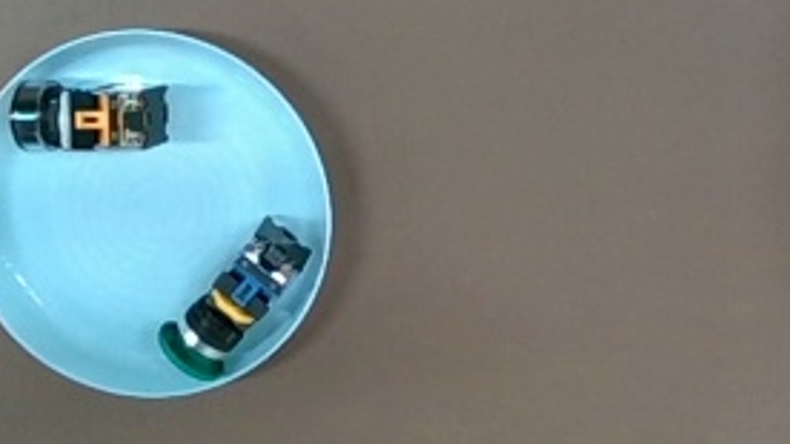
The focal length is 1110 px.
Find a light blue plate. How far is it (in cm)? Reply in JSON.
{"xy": [90, 244], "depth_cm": 56.0}
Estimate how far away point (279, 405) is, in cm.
57.1
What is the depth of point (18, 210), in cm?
55.7
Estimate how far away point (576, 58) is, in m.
0.55
